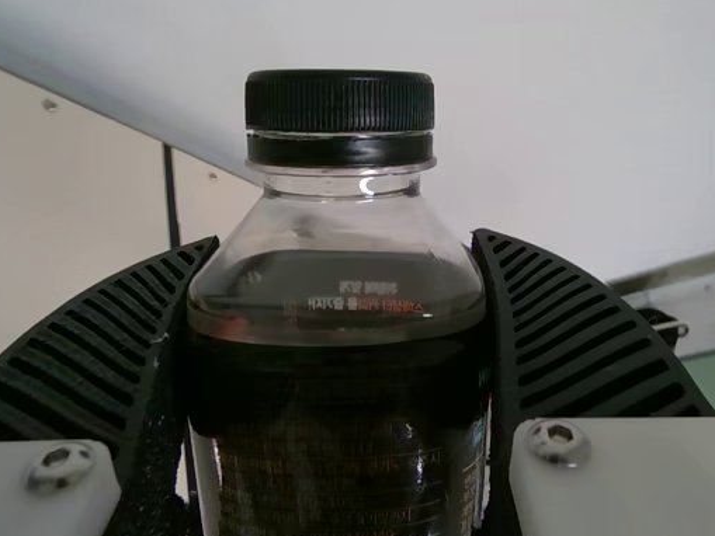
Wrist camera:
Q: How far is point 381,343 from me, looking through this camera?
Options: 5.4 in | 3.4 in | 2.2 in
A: 3.4 in
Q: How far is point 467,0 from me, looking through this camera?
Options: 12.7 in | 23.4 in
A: 23.4 in
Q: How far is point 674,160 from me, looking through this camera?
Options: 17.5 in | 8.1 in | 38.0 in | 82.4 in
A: 38.0 in
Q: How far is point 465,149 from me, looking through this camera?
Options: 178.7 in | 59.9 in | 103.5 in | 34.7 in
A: 34.7 in
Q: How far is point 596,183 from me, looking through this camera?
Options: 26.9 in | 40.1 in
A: 40.1 in
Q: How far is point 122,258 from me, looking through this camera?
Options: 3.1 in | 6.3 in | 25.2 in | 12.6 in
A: 25.2 in
